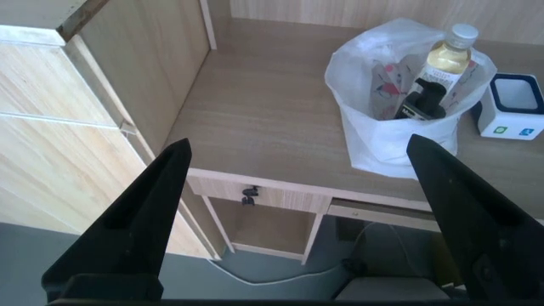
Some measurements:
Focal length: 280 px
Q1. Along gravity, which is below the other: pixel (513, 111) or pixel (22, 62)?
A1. Pixel (513, 111).

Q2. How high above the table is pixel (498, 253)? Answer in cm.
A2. 33.6 cm.

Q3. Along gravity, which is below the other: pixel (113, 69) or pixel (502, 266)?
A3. Pixel (113, 69).

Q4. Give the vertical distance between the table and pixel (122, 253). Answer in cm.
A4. 33.8 cm.

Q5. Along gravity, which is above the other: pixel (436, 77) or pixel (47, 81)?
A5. Pixel (47, 81).

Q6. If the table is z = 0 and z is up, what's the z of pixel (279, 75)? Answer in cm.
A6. 0.0 cm.

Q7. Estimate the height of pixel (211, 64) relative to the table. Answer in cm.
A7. 0.0 cm.

